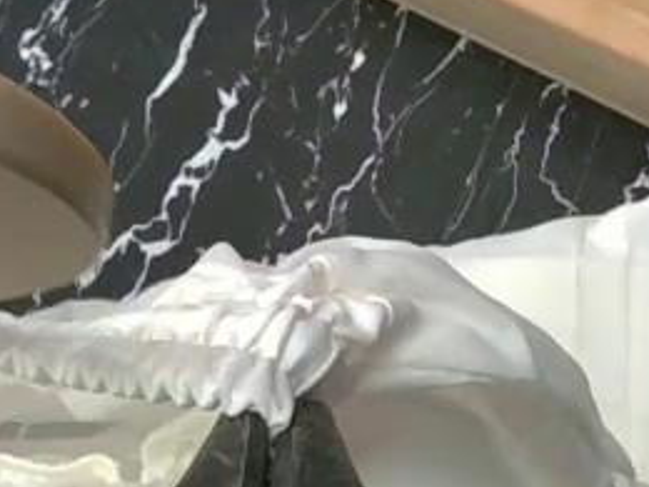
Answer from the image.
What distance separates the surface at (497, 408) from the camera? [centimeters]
18.3
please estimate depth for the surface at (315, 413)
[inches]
5.3
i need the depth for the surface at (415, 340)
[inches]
6.5
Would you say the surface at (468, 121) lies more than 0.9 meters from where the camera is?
no
